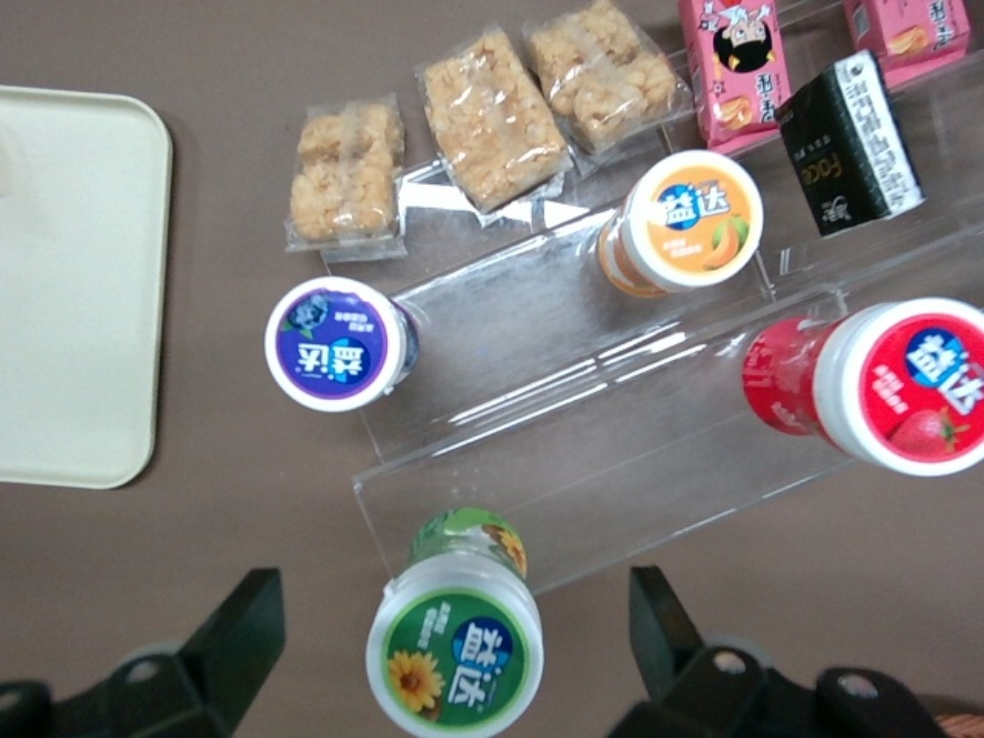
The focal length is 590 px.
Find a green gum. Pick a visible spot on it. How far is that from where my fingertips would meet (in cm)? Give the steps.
Where the fingertips would meet: at (461, 573), depth ≈ 15.5 cm
Green gum: at (455, 652), depth ≈ 17.8 cm
Ahead = object depth - fingertip depth = 17.8 - 15.5 = 2.3 cm
Right of the fingertips ≈ -0.3 cm
Down from the fingertips ≈ 3.2 cm
Total distance = √(ahead² + right² + down²) = √(2.3² + (-0.3)² + 3.2²) = 4.0 cm
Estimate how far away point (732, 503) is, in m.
0.269
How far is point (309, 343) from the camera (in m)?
0.237
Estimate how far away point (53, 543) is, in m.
0.411
